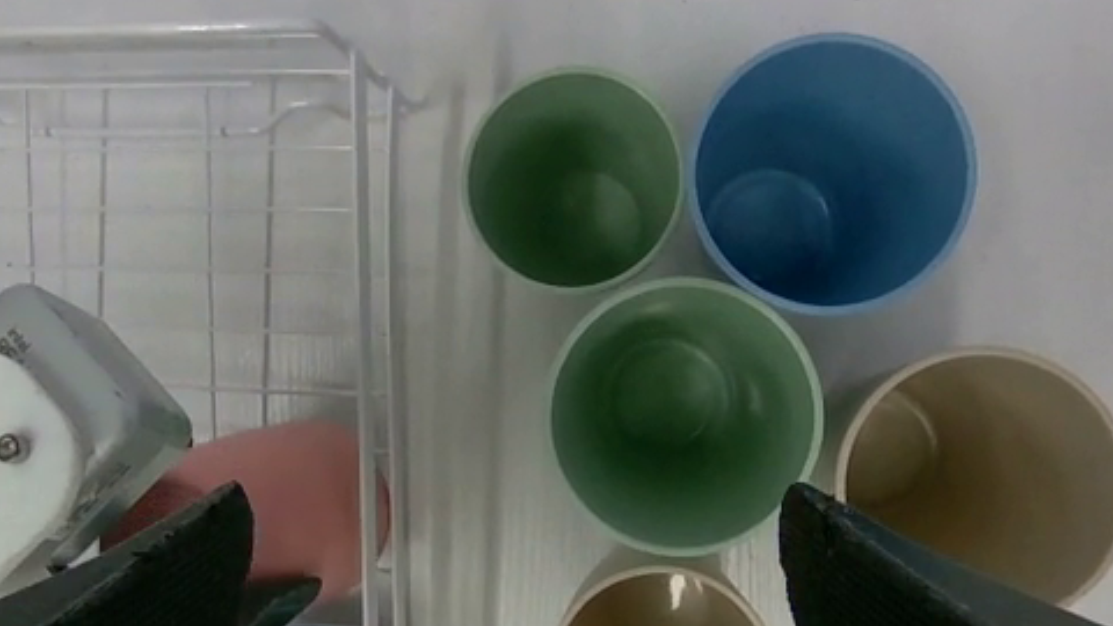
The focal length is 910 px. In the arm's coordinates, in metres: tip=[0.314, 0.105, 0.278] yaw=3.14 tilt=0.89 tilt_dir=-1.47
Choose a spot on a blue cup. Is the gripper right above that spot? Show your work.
Blue cup: pixel (833, 172)
Spot straight below the gripper: (572, 444)
Gap right in the picture ≈ 0.102 m
Gap up in the picture ≈ 0.105 m
Picture right, in the arm's axes = (cos(yaw), sin(yaw)) = (cos(3.14), sin(3.14)) = (-1.000, 0.002)
Picture up, in the arm's axes = (-sin(yaw), cos(yaw)) = (-0.002, -1.000)
Move = gap right * picture right + gap up * picture up = 0.102 * (-1.000, 0.002) + 0.105 * (-0.002, -1.000) = (-0.102, -0.105) m
New position = tip + move = (0.314, 0.105) + (-0.102, -0.105) = (0.212, 0.000) m
Distance to move = sqrt((-0.102)^2 + (-0.105)^2) = 0.146 m
Lined up (within 0.02 m)? 0.146 >= 0.02, so no
